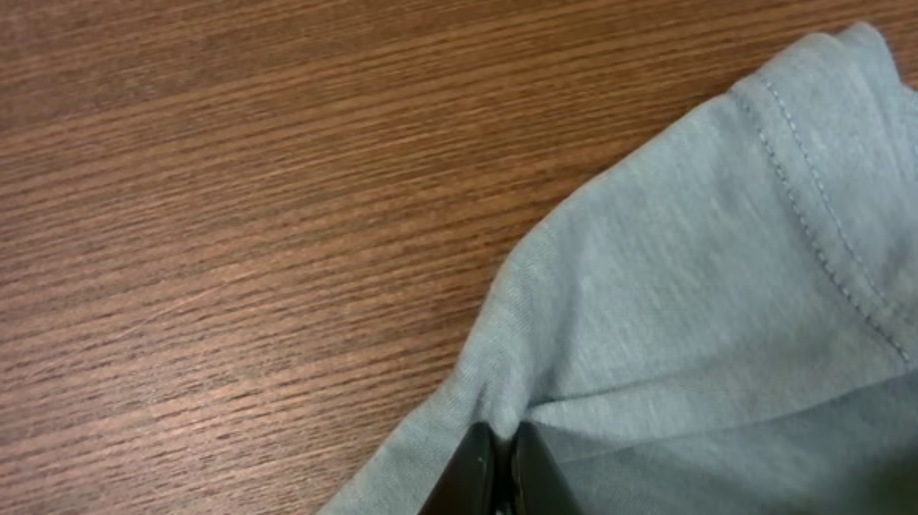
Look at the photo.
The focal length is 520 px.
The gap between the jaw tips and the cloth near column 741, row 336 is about 5.4 cm.
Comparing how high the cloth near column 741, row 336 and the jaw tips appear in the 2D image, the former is higher.
